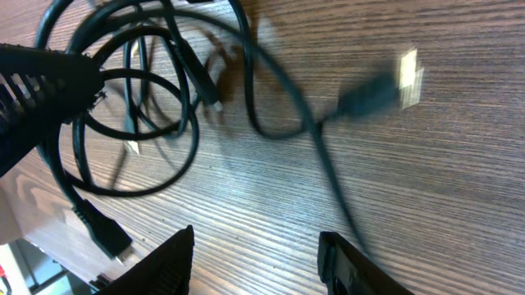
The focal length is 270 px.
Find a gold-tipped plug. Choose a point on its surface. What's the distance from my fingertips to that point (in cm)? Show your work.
Where the fingertips would meet: pixel (259, 244), depth ≈ 9.5 cm
Gold-tipped plug: pixel (411, 70), depth ≈ 12.9 cm
Forward = object depth − fingertip depth = 12.9 − 9.5 = 3.4 cm
Right of the fingertips ≈ 7.4 cm
Down from the fingertips ≈ -7.2 cm
Straight-line distance = √(forward² + right² + down²) = √(3.4² + 7.4² + (-7.2)²) = 10.9 cm
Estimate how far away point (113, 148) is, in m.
0.300
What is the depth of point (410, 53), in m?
0.127
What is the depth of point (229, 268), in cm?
25.7
